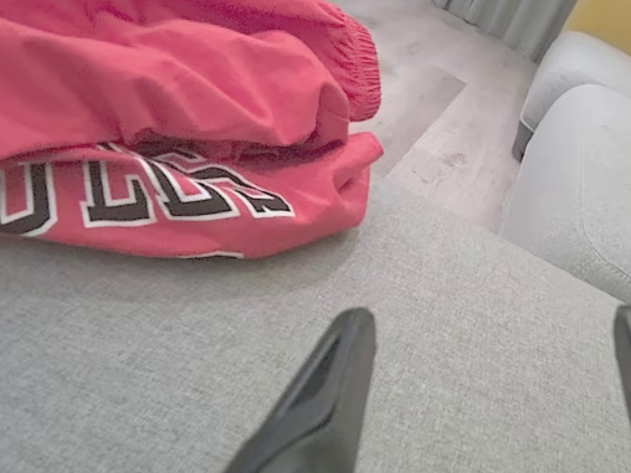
Q: Distance of the point at (149, 394) from the lens?
A: 224 mm.
Q: depth check: the point at (406, 170) vs the point at (10, 283), which is farther
A: The point at (406, 170).
Q: camera to the point at (575, 201) distance pls
A: 713 mm.
Q: Tell me if the point at (254, 61) is farther away than the point at (455, 446). (Y/N)
A: Y.
Q: Give me the depth of the point at (611, 206).
A: 685 mm.
Q: How distant is the point at (10, 283) from the point at (406, 170)?
A: 1220 mm.
